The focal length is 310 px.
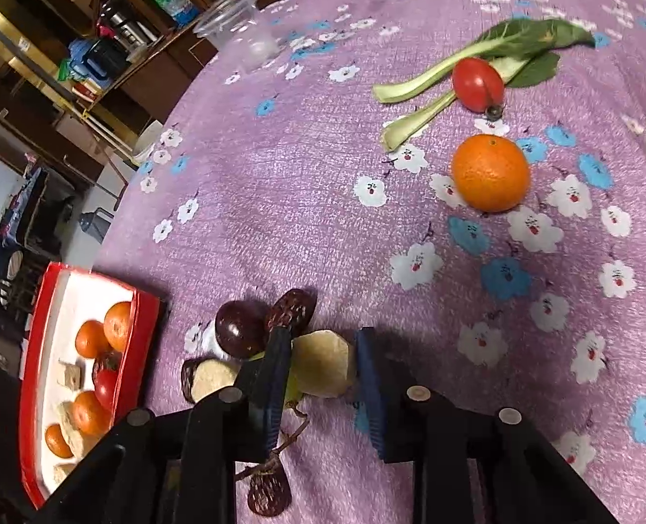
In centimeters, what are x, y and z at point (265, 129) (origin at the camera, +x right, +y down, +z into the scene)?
(-4.5, -10.5, 22.7)

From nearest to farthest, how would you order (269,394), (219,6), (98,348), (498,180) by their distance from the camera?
1. (269,394)
2. (498,180)
3. (98,348)
4. (219,6)

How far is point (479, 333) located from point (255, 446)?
0.093 metres

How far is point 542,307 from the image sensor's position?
0.102m

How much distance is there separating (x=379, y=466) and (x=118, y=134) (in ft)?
7.148

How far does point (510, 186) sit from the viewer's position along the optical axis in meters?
0.108

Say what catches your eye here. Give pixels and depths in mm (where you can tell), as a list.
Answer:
- date [291, 308]: 138 mm
- tray [34, 414]
- tomato [477, 84]: 132 mm
- pale chunk [322, 364]: 115 mm
- plum [241, 329]: 135 mm

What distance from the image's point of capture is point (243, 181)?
0.210m

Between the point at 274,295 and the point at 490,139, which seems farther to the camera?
the point at 274,295

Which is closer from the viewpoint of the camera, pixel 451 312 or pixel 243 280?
pixel 451 312

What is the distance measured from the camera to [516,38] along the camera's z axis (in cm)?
14.3

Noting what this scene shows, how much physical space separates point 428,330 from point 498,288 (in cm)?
3.5

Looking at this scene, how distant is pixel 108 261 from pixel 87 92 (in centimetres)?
174.5

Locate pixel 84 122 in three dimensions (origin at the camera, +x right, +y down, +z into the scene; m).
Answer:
(-1.503, -0.871, 1.366)

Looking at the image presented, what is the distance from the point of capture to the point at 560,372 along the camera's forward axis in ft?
0.293

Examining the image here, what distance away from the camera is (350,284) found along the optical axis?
0.145 m

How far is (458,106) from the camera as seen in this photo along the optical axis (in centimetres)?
15.8

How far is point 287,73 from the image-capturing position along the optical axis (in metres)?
0.255
